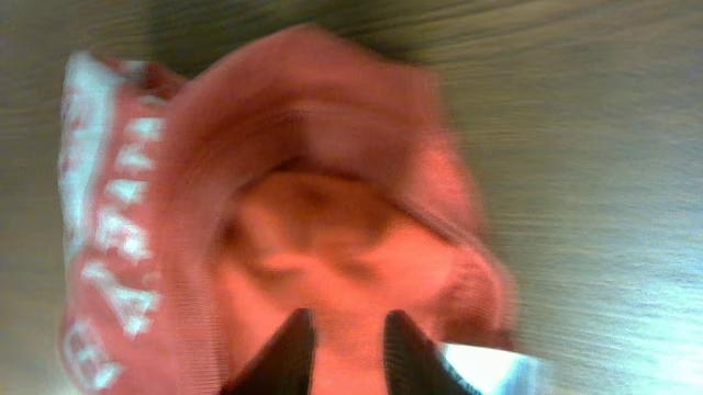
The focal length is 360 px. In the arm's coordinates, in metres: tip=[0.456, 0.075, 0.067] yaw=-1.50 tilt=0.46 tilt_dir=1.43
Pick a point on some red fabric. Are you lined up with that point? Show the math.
Red fabric: at (303, 204)
Spot straight below the gripper: (400, 254)
Error right in the picture ≈ -0.033 m
Error up in the picture ≈ 0.019 m
Picture right, in the arm's axes = (cos(yaw), sin(yaw)) = (cos(-1.50), sin(-1.50)) = (0.071, -0.997)
Picture up, in the arm's axes = (-sin(yaw), cos(yaw)) = (0.997, 0.071)
Move = error right * picture right + error up * picture up = -0.033 * (0.071, -0.997) + 0.019 * (0.997, 0.071) = (0.017, 0.034) m
New position = tip + move = (0.456, 0.075) + (0.017, 0.034) = (0.473, 0.109) m
Length of the move = sqrt(0.017^2 + 0.034^2) = 0.038 m
Lined up (within 0.02 m)? 0.038 >= 0.02, so no
